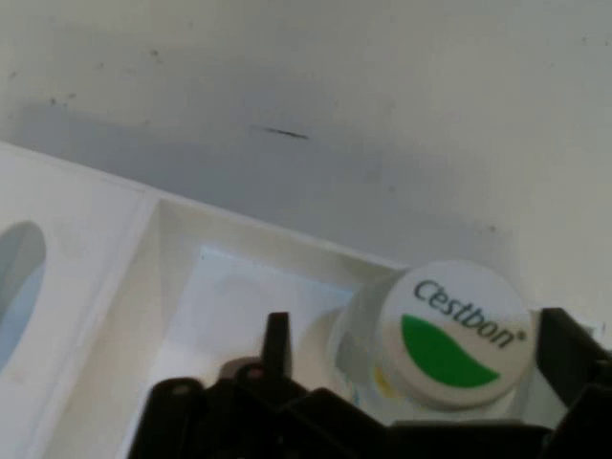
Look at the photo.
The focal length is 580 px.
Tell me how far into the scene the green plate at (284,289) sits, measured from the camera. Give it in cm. not visible
How far away does the box at (172,249) sit from the point where this was shot (cm)? roughly 29.5 cm
